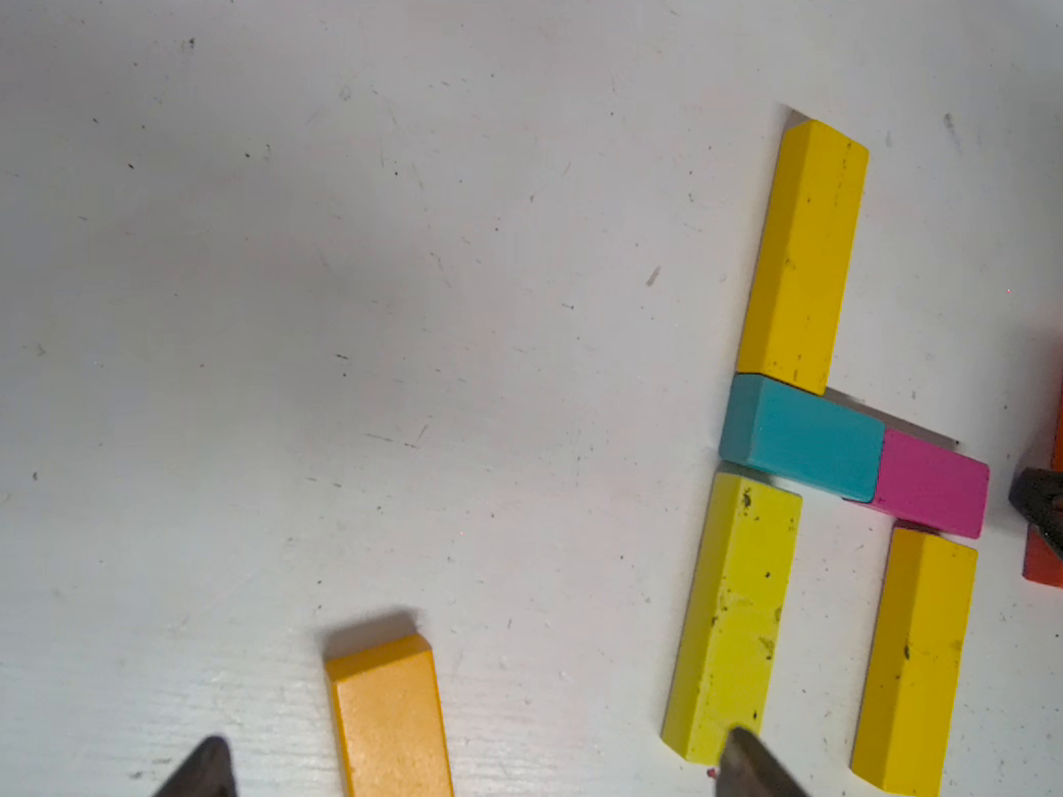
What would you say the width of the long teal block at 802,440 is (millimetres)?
Roughly 29 mm.
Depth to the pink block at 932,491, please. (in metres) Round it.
Approximately 0.26 m.
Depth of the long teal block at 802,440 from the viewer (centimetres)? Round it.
24 cm or so.
